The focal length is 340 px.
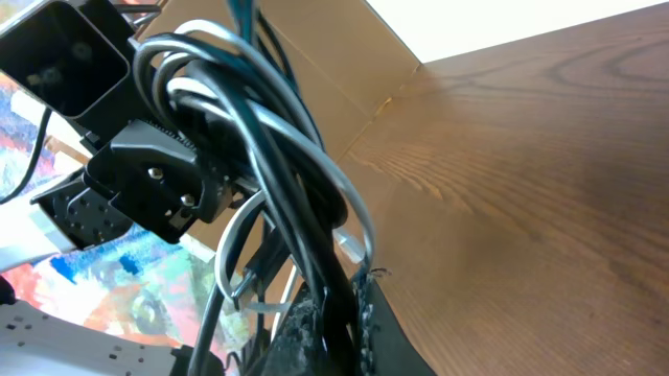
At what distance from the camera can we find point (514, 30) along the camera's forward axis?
62.9cm

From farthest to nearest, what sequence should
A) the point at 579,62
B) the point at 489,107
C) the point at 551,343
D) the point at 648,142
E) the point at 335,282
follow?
the point at 489,107
the point at 579,62
the point at 648,142
the point at 551,343
the point at 335,282

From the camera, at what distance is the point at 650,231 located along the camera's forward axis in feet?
0.90

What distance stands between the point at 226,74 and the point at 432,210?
1.486 ft

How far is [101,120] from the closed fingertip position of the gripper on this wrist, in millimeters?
165

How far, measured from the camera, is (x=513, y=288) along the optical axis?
0.33 metres

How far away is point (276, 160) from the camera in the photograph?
0.294 ft

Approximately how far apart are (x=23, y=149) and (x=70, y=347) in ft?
2.24

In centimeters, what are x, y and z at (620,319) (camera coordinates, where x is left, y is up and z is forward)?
(-21.7, -10.0, 25.2)

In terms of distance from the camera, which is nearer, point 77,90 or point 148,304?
point 77,90

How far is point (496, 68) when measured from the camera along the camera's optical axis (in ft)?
2.08

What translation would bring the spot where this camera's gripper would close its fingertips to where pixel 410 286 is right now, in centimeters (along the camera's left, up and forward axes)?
(-10.3, -9.6, 34.6)

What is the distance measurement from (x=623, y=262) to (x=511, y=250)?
98 mm

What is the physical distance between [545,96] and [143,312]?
1.09 meters

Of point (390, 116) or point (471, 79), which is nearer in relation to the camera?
point (471, 79)

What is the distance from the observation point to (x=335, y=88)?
0.95 metres

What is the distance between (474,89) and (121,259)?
0.97 meters

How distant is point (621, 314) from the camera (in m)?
0.25

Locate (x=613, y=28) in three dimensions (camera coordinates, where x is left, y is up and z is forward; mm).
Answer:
(-384, 214, 458)

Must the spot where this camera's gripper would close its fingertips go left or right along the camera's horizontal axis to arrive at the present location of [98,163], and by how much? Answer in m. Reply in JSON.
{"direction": "left", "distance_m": 0.119}

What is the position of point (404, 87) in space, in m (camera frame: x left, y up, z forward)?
(-0.207, 0.282, 0.966)

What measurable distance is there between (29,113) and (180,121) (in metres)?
0.94

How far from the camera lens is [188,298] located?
988 millimetres

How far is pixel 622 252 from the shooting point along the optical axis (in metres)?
0.28

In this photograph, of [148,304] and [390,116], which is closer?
[390,116]

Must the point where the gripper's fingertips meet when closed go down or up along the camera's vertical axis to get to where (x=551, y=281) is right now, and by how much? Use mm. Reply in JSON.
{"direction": "down", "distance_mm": 52}

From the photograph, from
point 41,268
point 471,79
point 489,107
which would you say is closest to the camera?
point 489,107
